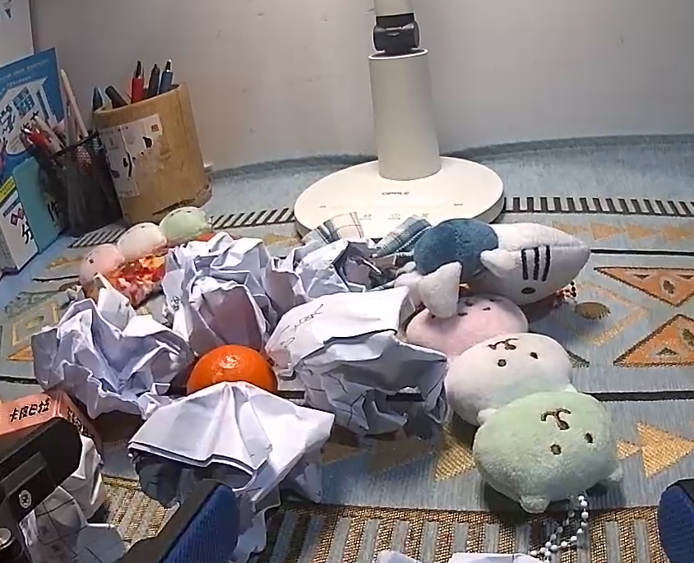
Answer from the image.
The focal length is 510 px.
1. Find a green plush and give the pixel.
547,440
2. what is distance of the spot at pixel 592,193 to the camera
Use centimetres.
36.5
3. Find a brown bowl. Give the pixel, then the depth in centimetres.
Not found
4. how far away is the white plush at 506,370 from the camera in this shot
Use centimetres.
17.5
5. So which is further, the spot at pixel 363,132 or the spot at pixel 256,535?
spot at pixel 363,132
